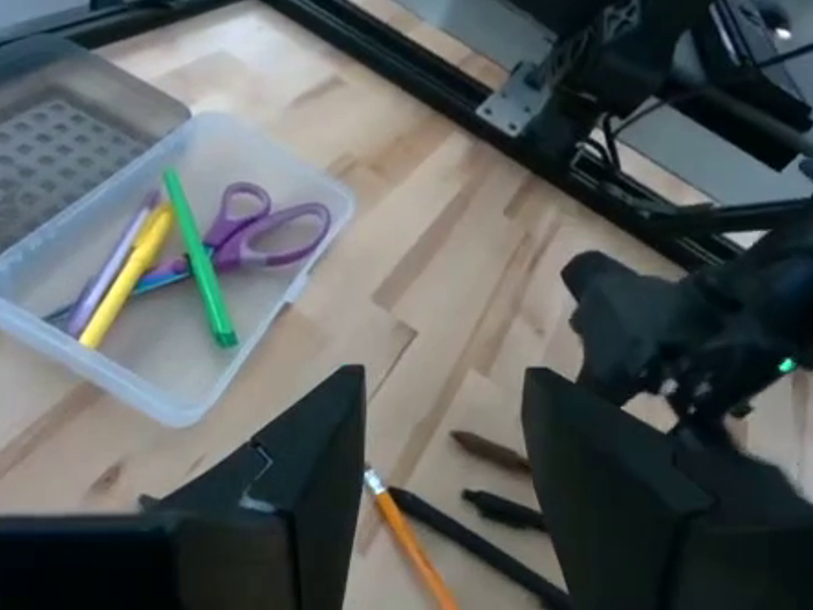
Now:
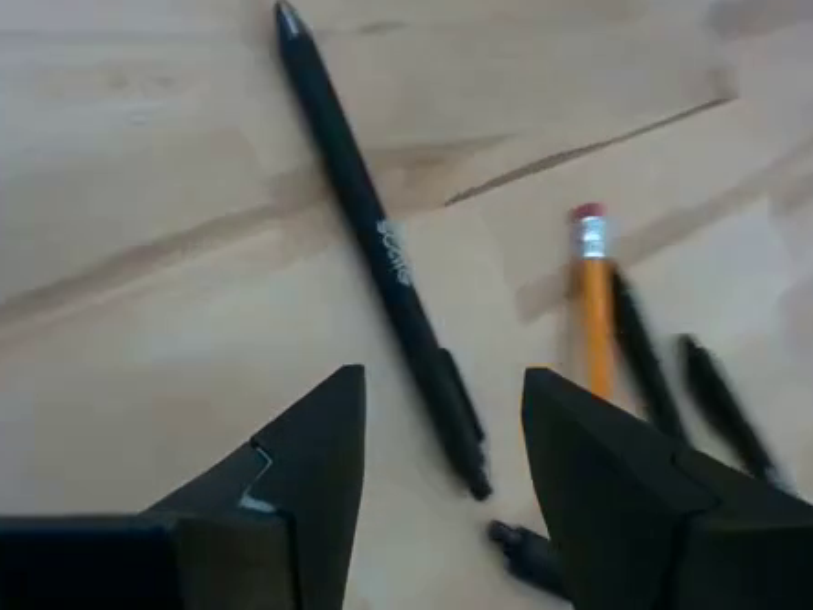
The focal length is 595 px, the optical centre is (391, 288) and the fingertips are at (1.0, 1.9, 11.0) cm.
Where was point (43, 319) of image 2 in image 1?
out of view
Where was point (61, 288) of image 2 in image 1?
out of view
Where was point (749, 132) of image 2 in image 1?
[439, 342]
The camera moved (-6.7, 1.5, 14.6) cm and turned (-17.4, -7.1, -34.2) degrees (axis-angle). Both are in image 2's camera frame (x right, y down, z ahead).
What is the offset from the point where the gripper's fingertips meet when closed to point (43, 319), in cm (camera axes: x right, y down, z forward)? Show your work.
Same point in image 1: out of view, so can't triangulate
Depth ≈ 12.7 cm
Right of the camera = (x - centre x) · depth / focal length = (43 - 391) · 12.7 / 595 = -7.4 cm
Down from the camera = (y - centre y) · depth / focal length = (319 - 288) · 12.7 / 595 = 0.7 cm
From the fingertips = (right, down, depth) - fingertips = (-7.4, 0.7, 12.7) - (1.0, 1.9, 11.0) = (-8.4, -1.2, 1.7) cm
Between the fingers? no
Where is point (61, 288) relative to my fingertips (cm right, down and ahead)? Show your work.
Same point in image 1: out of view, so can't triangulate
Depth ≈ 12.9 cm
Right of the camera = (x - centre x) · depth / focal length = (61 - 391) · 12.9 / 595 = -7.2 cm
Down from the camera = (y - centre y) · depth / focal length = (288 - 288) · 12.9 / 595 = 0.0 cm
From the fingertips = (right, down, depth) - fingertips = (-7.2, 0.0, 12.9) - (1.0, 1.9, 11.0) = (-8.2, -1.9, 1.9) cm
Between the fingers? no
